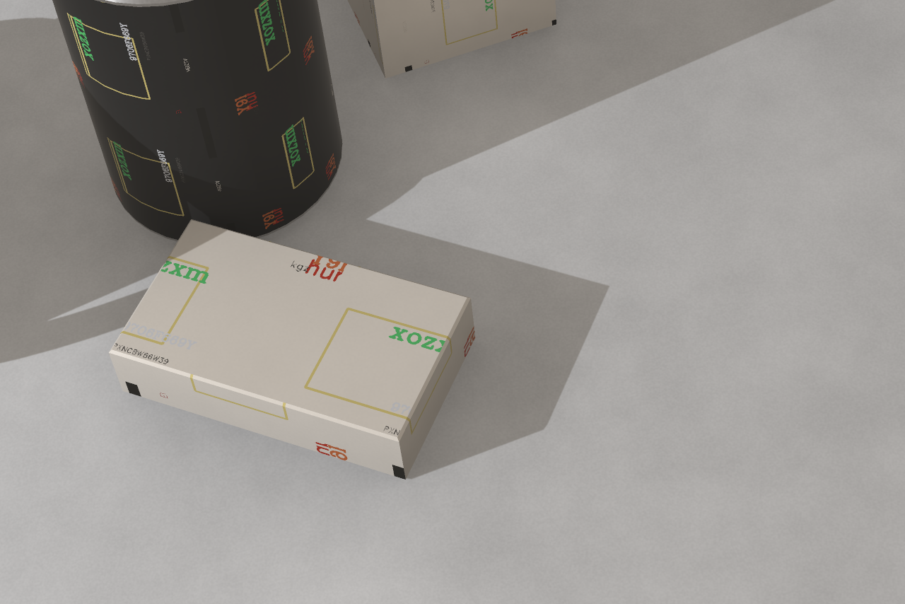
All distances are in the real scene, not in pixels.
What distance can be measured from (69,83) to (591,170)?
17.9cm

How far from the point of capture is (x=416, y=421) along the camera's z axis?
1.765ft

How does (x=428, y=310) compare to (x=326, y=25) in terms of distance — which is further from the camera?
(x=326, y=25)

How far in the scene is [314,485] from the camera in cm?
54.5

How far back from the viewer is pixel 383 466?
0.54m

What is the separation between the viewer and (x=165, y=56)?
53.0 cm

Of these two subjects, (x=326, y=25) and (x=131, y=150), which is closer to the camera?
(x=131, y=150)

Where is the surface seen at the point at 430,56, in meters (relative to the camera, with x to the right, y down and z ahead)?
(-0.007, -0.081, 0.637)

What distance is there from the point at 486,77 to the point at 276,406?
0.501 feet

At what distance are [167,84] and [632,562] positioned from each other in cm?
18.3

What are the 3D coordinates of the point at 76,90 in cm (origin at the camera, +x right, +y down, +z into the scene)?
(-12.5, -7.0, 64.6)

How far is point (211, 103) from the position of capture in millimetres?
546

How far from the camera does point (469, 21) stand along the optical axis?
0.63 meters

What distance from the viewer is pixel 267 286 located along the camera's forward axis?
56.2cm

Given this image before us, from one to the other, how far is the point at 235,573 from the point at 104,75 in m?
0.14

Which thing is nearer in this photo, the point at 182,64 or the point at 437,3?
the point at 182,64

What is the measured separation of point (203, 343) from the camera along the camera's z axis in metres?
0.55
